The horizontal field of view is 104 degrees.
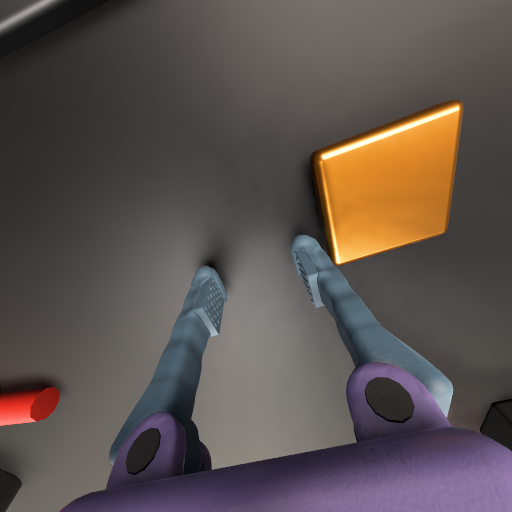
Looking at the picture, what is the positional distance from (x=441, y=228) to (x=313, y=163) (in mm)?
86

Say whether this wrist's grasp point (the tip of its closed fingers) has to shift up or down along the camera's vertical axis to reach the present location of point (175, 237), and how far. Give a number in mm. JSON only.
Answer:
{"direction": "up", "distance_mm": 21}

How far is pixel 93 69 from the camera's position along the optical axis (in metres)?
0.09

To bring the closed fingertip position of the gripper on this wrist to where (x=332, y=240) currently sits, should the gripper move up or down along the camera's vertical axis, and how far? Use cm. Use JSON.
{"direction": "up", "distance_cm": 1.9}

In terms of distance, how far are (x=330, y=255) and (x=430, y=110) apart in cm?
8.1

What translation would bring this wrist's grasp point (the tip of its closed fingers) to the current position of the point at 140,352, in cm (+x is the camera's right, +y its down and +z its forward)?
(-10.3, 7.5, 4.0)

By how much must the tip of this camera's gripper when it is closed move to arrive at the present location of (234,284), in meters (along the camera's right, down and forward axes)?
(-0.016, 0.011, 0.010)

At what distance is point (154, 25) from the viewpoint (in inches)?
3.21

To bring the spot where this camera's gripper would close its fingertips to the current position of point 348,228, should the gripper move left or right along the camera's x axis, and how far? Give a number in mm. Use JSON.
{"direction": "right", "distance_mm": 52}

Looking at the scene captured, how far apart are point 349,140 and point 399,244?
0.223 ft

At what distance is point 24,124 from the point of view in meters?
0.10

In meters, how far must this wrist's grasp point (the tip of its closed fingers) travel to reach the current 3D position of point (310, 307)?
0.06

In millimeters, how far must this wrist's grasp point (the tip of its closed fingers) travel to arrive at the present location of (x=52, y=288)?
145

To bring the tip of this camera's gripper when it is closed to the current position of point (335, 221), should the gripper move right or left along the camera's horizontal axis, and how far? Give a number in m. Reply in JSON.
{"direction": "right", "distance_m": 0.043}

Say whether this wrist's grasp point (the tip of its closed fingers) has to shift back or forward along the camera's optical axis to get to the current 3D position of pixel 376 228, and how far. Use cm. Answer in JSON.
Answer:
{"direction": "back", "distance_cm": 2.2}

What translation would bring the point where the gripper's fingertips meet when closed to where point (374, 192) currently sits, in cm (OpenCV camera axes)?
(6.1, -4.3, -3.2)

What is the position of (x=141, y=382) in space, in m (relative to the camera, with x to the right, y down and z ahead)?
(-0.113, 0.125, 0.197)

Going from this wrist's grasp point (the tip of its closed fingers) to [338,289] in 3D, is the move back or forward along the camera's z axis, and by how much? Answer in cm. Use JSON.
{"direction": "back", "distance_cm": 5.2}

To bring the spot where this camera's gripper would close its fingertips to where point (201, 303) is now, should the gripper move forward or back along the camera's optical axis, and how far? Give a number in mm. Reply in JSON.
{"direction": "back", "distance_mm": 31}

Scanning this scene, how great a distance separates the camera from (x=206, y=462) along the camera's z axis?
0.06m
